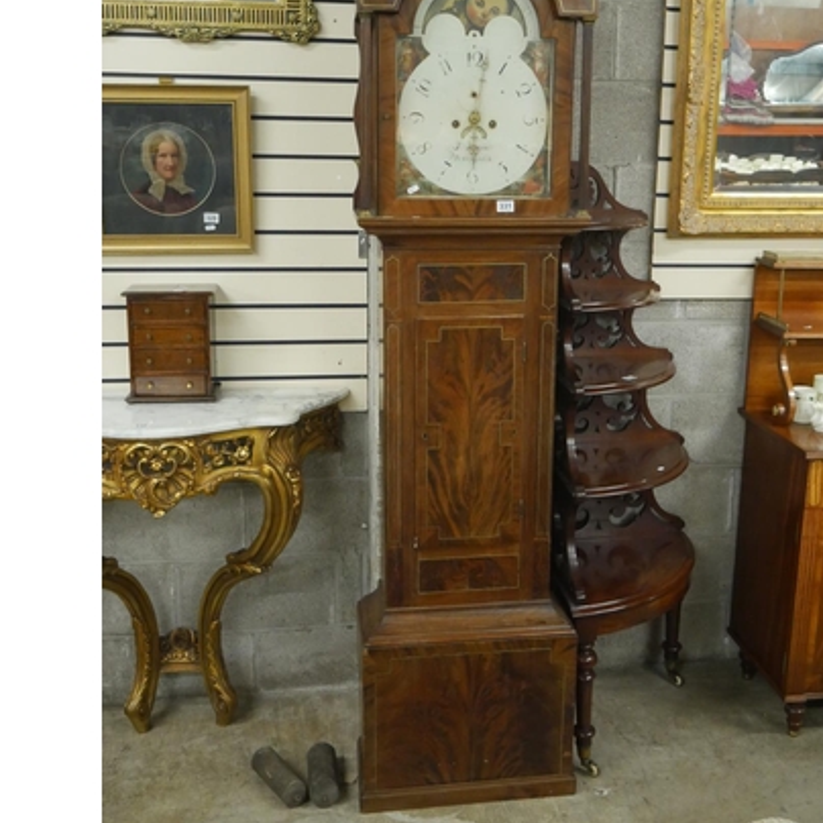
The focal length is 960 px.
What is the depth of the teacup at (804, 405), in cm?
305.5
